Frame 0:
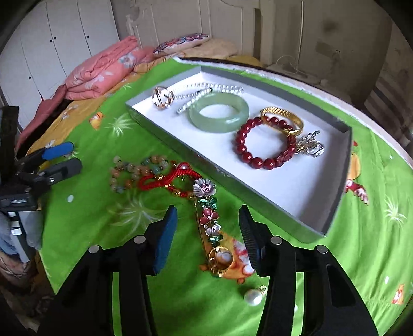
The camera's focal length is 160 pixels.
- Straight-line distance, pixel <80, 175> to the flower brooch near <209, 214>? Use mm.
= 196
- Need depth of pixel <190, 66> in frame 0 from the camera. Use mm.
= 355
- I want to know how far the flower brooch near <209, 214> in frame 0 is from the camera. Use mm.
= 127
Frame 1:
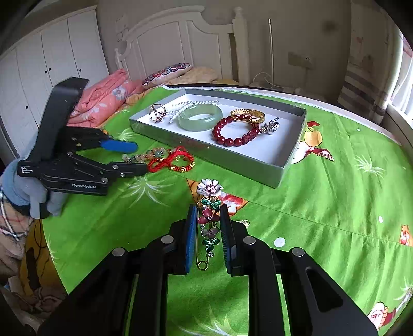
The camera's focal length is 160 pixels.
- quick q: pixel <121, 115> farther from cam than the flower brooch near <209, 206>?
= yes
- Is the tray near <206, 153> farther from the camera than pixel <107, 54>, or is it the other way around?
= pixel <107, 54>
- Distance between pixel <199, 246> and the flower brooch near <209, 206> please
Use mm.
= 39
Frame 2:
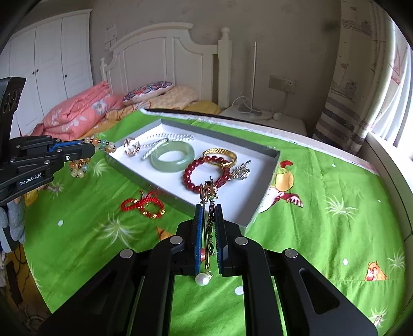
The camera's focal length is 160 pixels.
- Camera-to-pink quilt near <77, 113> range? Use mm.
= 746
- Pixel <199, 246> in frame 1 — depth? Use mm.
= 128
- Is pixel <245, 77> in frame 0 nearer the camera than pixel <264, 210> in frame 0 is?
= no
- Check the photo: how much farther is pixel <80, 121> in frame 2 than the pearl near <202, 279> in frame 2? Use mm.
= 639
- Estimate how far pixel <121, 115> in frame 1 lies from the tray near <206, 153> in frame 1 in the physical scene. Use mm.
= 341
